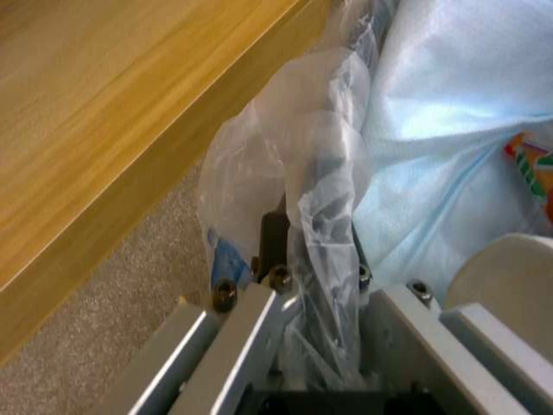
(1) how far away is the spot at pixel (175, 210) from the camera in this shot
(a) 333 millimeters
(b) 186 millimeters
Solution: a
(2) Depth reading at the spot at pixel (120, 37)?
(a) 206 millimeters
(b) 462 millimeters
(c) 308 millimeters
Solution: c
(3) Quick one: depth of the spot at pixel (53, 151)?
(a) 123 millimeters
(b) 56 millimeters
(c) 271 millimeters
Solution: c
